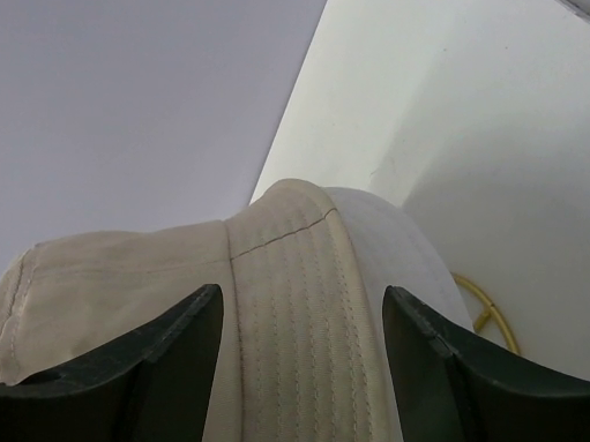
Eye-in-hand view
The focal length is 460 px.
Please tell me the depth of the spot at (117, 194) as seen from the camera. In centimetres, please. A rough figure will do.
68 centimetres
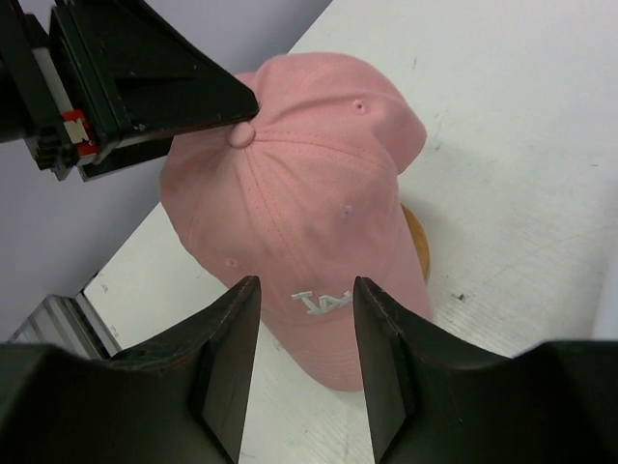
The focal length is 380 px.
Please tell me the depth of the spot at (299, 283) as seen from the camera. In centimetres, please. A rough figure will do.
21 centimetres
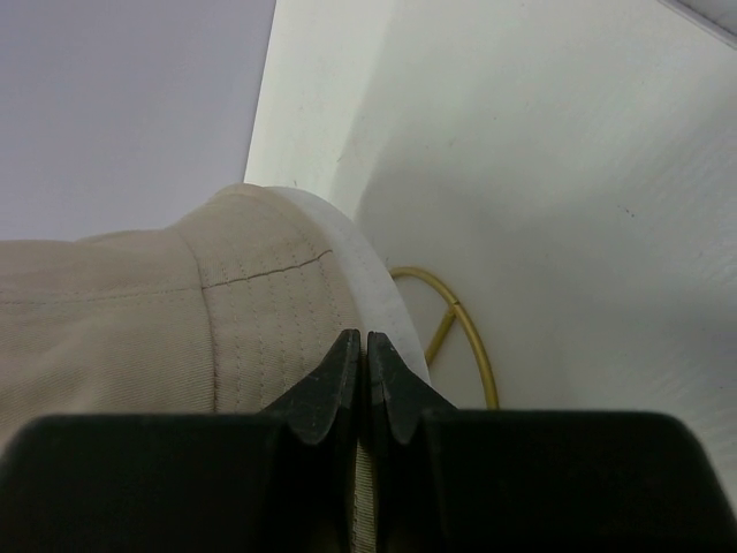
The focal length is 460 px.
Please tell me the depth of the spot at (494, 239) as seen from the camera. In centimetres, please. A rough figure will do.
20 centimetres
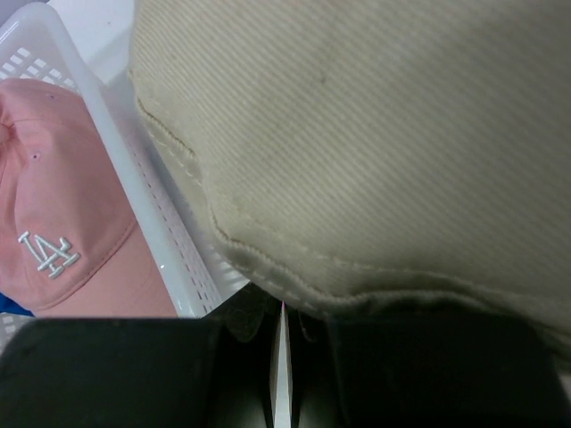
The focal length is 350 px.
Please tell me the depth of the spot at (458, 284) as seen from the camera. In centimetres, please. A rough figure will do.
6 centimetres
